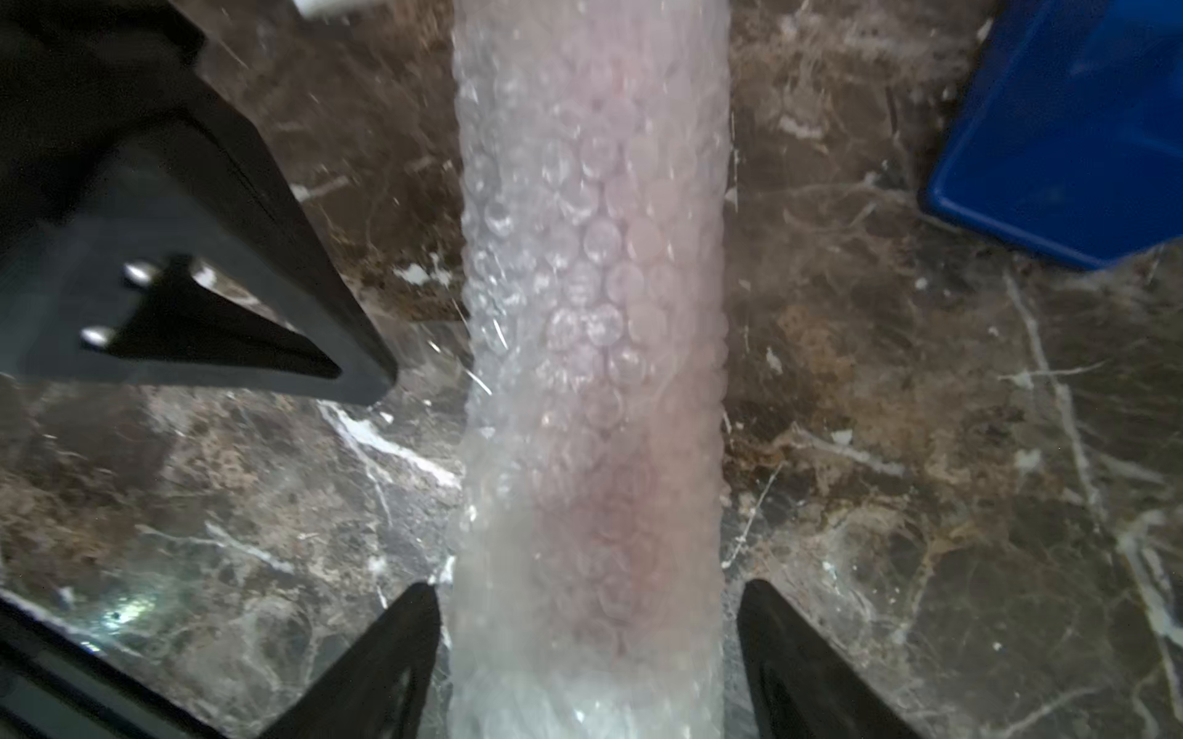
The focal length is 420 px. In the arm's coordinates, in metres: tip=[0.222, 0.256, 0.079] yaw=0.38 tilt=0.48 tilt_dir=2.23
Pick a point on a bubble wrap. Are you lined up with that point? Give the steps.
Bubble wrap: at (585, 622)
Where the gripper would land: (598, 577)
Error right in the image ≈ -0.004 m
Error up in the image ≈ -0.012 m
Image right, in the arm's axes = (cos(yaw), sin(yaw)) = (cos(0.38), sin(0.38)) = (0.929, 0.371)
Image up, in the arm's axes = (-sin(yaw), cos(yaw)) = (-0.371, 0.929)
Move = error right · image right + error up · image up = -0.004 · (0.929, 0.371) + (-0.012) · (-0.371, 0.929) = (0.001, -0.013) m
New position = tip + move = (0.222, 0.256) + (0.001, -0.013) = (0.223, 0.243) m
Length of the move = √(0.001² + (-0.013)²) = 0.013 m
Lined up (within 0.02 m)? 0.013 < 0.02, so yes
